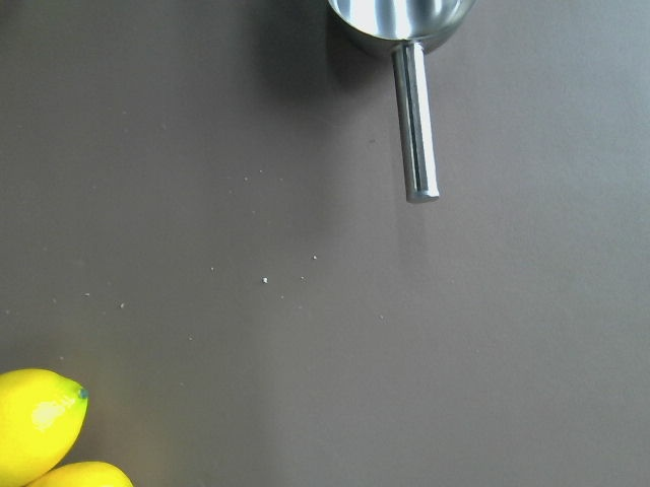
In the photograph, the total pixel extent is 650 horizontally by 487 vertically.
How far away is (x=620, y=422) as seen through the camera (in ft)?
1.037

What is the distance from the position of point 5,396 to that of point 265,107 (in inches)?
9.20

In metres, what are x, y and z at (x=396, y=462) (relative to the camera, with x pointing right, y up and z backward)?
(0.047, -0.148, -0.315)

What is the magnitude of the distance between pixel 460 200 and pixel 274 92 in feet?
0.477

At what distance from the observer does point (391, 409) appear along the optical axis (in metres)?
0.316

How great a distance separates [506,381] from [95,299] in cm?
28.2

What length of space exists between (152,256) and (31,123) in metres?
0.122

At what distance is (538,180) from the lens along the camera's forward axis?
1.042 ft

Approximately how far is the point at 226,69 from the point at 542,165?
8.80 inches

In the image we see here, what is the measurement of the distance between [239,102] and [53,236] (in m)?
0.155

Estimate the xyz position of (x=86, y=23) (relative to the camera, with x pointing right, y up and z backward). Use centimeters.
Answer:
(-16.3, 14.9, -31.8)

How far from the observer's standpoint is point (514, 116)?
0.318m

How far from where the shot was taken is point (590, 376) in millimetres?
316

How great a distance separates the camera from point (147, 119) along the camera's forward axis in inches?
12.50

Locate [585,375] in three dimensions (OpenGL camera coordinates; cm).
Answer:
(17.5, -9.0, -31.6)

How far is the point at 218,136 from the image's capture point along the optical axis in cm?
31.8

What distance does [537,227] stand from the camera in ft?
1.041

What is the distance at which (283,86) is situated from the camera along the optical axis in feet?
1.044
